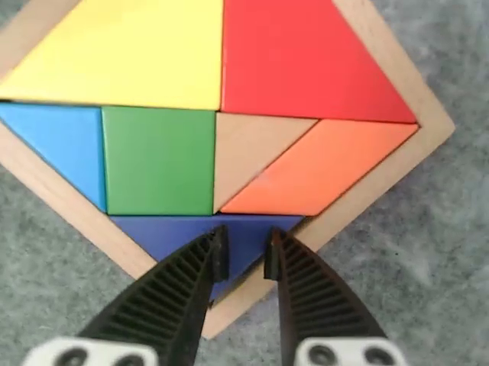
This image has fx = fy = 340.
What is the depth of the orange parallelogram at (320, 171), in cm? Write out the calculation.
True size ~ 2.5 cm
Edge pixels: (296, 142), (340, 194)
Size in pixels = sqrt((340 - 296)**2 + (194 - 142)**2) = 68 px
Depth = focal length * true size / size in pixels = 340 * 2.5 / 68 = 12.5 cm
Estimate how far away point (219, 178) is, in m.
0.12
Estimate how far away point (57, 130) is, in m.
0.11
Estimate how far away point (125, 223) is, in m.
0.12
